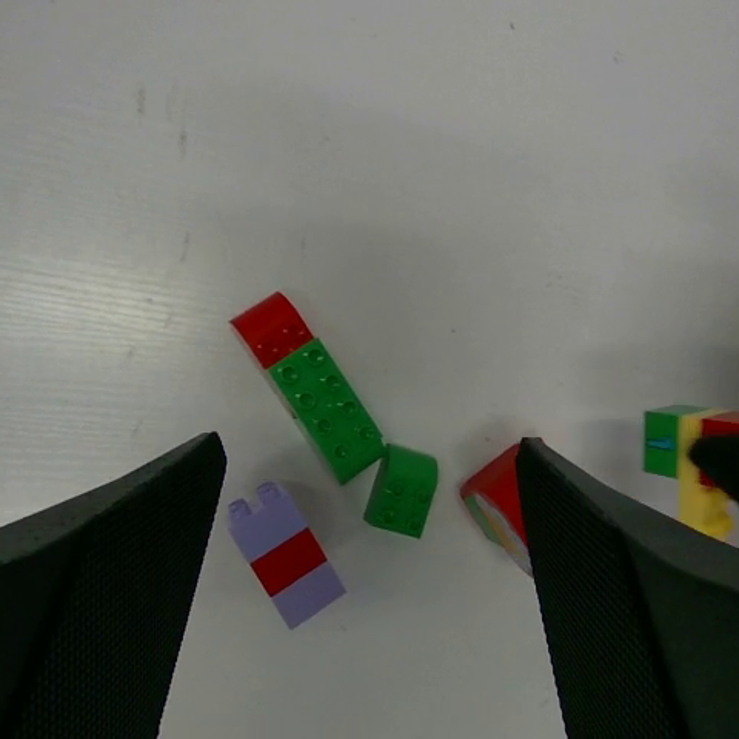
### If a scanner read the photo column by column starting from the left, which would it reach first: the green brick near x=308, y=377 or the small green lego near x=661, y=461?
the green brick

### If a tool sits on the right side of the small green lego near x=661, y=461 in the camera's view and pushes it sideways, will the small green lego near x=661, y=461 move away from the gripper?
no

